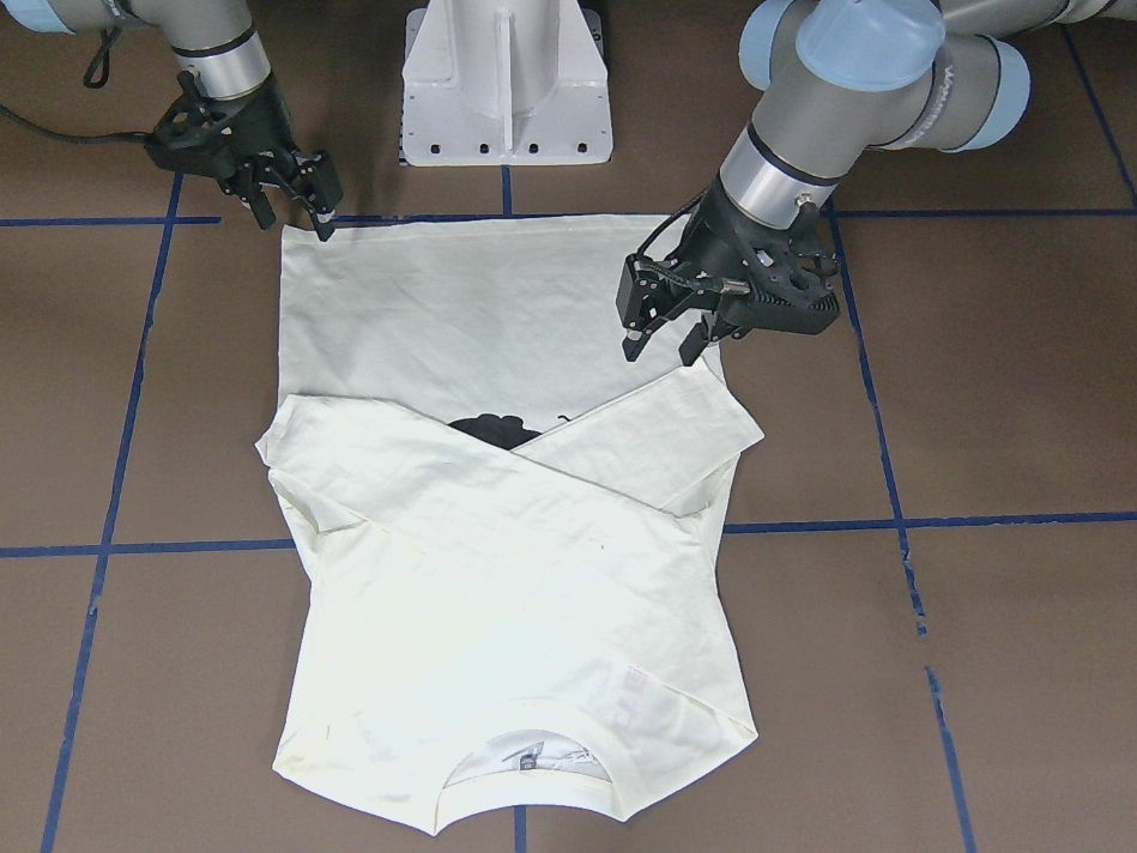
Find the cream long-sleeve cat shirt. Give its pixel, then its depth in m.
(503, 562), 0.816 m
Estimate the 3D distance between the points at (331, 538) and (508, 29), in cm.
58.6
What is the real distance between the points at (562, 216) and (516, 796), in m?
0.646
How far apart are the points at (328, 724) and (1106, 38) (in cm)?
135.5
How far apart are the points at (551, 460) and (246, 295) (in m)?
0.398
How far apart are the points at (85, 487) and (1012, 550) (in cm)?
94.8
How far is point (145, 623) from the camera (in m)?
0.783
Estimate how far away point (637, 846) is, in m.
0.725
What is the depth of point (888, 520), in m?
0.858
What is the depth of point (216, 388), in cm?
88.5
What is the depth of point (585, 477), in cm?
85.7
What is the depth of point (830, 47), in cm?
48.6
